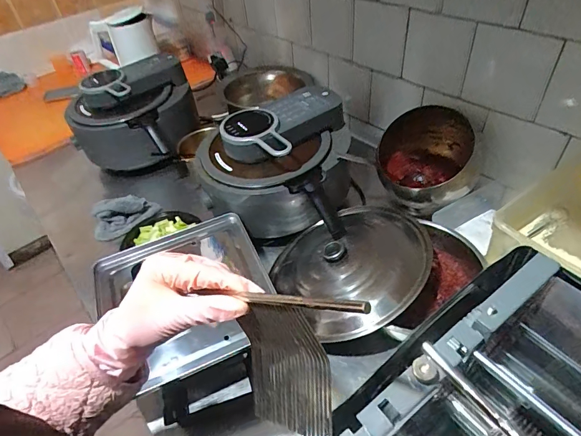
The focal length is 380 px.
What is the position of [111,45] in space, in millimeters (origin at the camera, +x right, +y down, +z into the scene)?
(-635, -610, 1355)

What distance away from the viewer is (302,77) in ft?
3.548

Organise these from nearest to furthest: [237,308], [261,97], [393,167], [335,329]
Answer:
[237,308] < [335,329] < [393,167] < [261,97]

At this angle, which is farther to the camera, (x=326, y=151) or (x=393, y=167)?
(x=393, y=167)

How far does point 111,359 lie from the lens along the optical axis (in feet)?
1.076

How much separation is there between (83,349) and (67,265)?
1581 millimetres

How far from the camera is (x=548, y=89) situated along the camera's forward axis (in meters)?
0.676

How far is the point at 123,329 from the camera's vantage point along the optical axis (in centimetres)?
31.9

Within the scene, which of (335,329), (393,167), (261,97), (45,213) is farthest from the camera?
(45,213)

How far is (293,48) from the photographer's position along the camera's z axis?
1220 mm

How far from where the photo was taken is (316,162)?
0.751m

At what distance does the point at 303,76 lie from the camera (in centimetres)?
107.7

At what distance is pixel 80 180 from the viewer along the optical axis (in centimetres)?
129.2

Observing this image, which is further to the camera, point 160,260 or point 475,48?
point 475,48

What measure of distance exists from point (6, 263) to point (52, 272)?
0.929 ft

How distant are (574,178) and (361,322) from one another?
0.454 metres

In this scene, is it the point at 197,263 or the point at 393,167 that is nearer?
the point at 197,263

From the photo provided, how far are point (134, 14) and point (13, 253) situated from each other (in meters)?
1.491

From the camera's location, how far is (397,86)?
0.924 meters

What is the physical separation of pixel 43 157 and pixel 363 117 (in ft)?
3.400

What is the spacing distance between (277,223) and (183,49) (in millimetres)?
944

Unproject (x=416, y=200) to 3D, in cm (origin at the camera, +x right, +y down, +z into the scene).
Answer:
(25.6, -3.6, 77.9)

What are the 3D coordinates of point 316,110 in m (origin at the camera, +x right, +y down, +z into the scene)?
(0.054, -0.223, 0.793)
